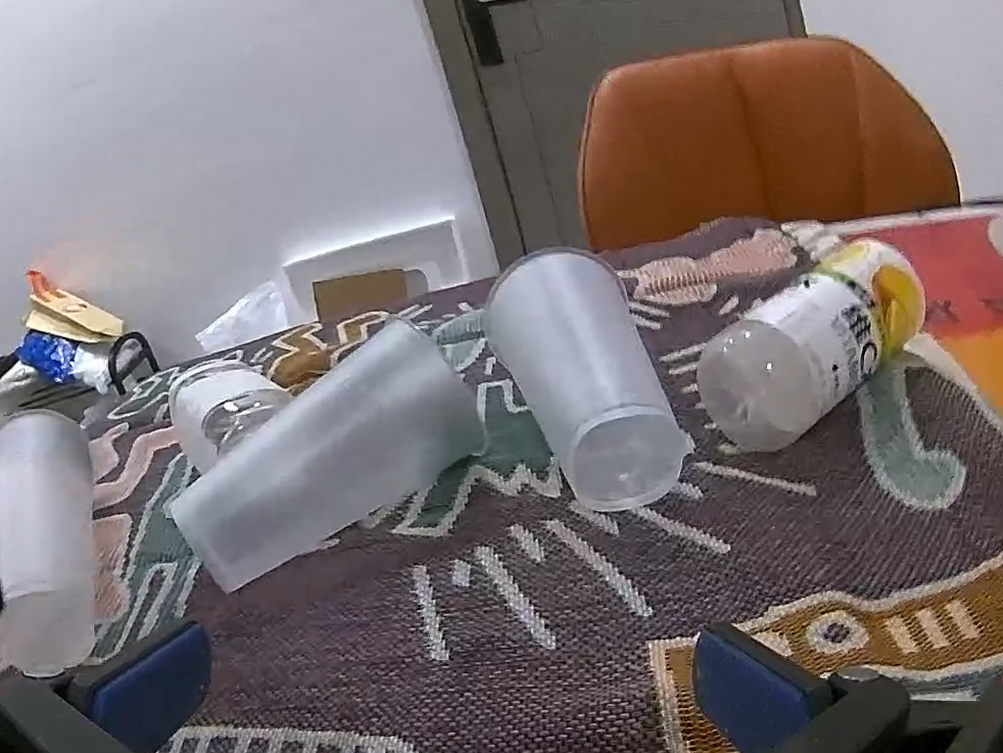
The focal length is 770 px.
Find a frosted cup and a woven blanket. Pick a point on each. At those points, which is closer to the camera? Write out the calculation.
Frosted cup: pixel (563, 329), depth: about 36.5 cm
Woven blanket: pixel (477, 661), depth: about 28.0 cm
Comparison: 28.0 < 36.5
Answer: woven blanket
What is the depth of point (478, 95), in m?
1.63
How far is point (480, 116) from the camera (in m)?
1.66
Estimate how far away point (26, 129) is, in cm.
169.3
